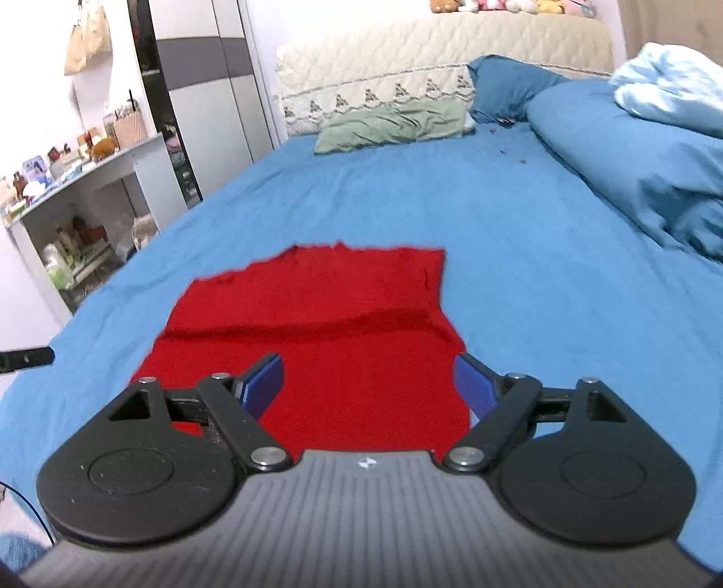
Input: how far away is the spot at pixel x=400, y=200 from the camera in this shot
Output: 0.772 m
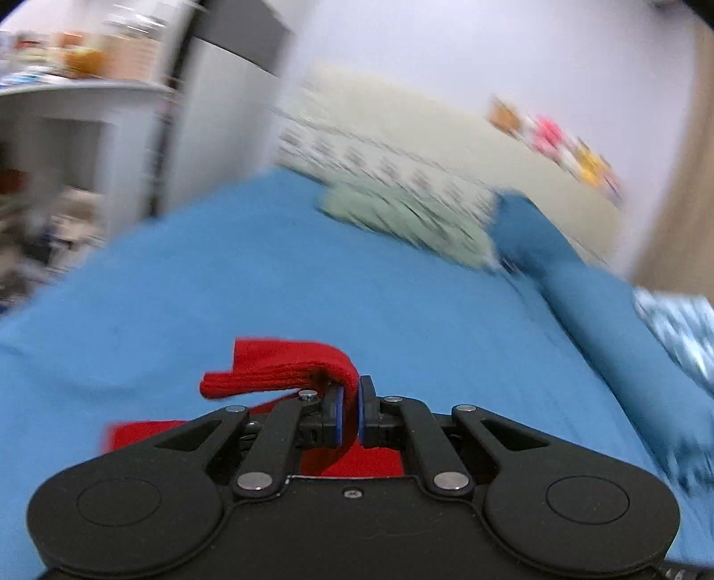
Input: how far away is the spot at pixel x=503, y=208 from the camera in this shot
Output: 1.318 m
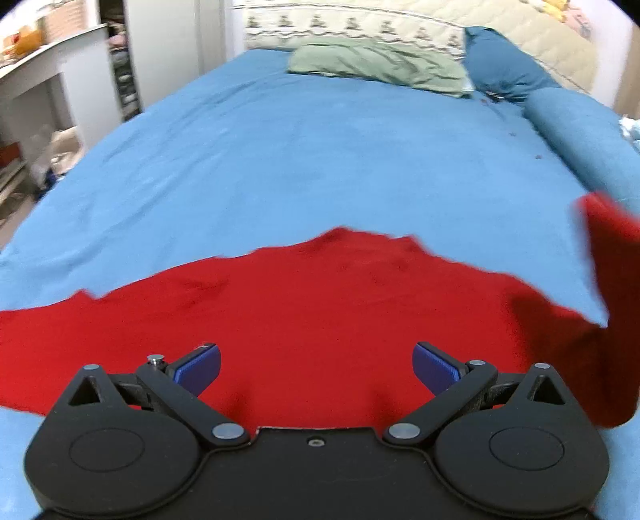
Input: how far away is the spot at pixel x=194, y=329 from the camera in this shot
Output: 0.234 m
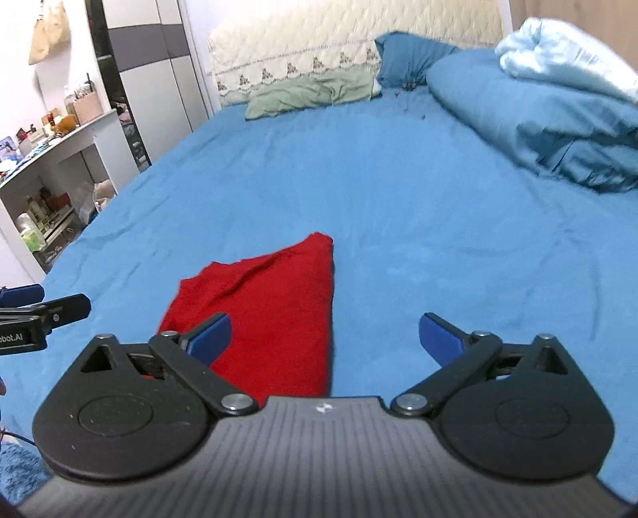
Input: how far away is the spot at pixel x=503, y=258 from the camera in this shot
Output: 0.395 m
